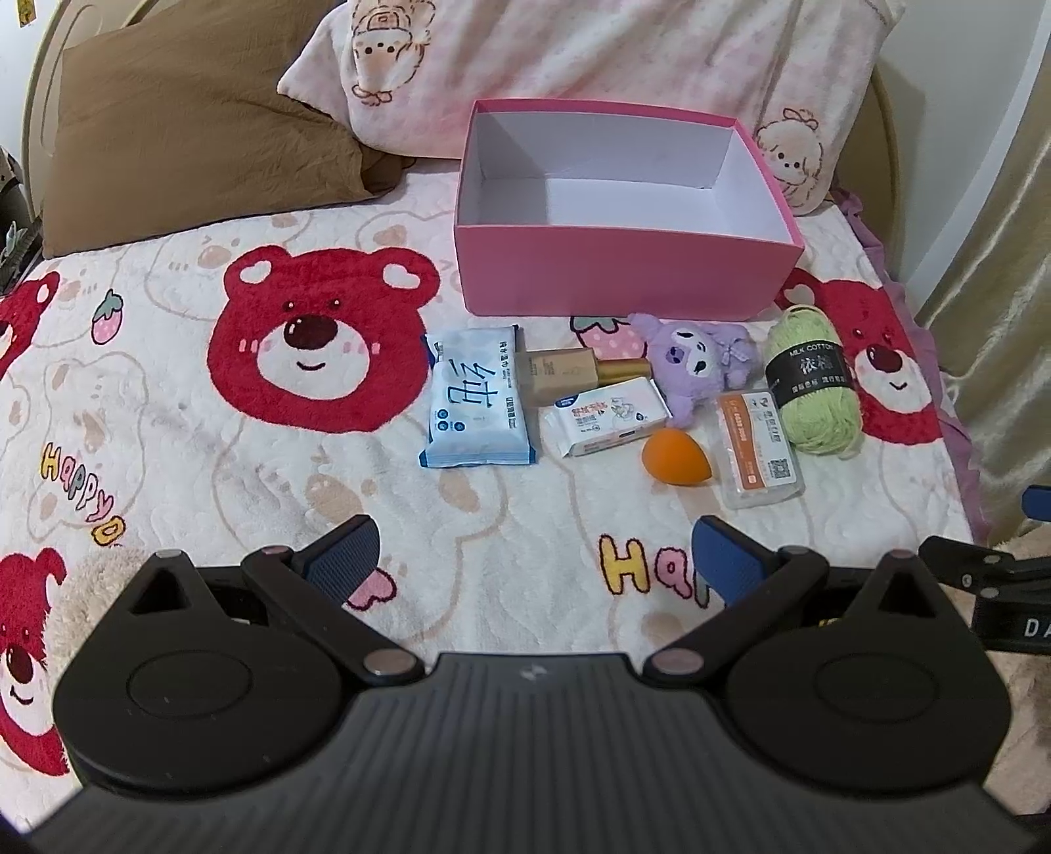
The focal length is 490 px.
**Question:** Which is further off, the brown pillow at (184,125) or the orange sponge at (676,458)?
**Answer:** brown pillow

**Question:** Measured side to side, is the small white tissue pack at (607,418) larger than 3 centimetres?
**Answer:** yes

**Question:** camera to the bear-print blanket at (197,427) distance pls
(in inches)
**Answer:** 12.4

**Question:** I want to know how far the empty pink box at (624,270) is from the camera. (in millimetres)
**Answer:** 350

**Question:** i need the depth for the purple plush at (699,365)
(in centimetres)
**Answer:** 34.3

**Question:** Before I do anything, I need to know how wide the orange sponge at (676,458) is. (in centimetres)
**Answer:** 4.9

